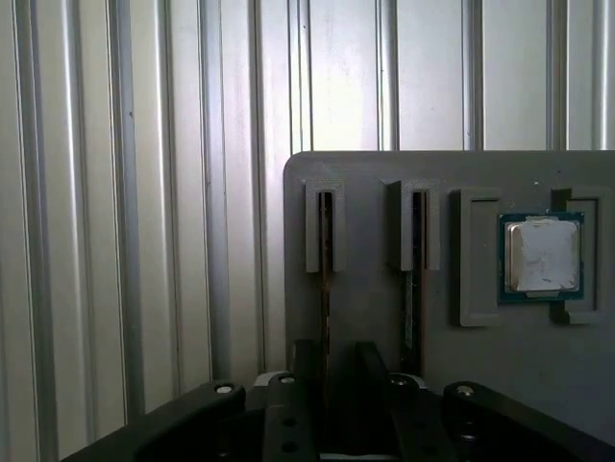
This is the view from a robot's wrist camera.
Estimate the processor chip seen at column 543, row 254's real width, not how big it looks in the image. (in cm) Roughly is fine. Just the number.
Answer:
3
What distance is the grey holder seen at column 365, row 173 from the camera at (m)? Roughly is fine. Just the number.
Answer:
0.16
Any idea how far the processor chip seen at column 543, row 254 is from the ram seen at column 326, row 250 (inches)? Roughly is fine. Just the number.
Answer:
4
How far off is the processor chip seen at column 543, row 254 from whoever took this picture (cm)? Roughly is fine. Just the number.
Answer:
16
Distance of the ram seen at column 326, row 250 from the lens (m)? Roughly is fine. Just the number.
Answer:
0.14
